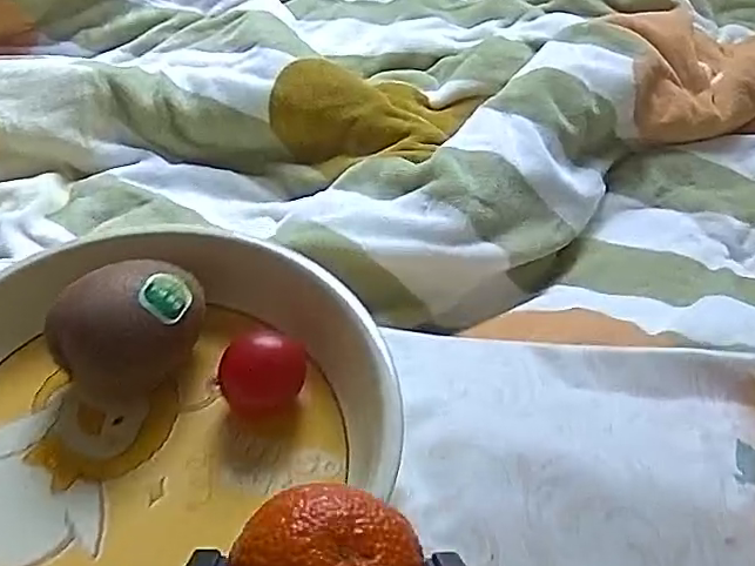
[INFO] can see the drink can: false
[INFO] small red cherry tomato visible: true
[INFO] green sticker pixel: column 167, row 297
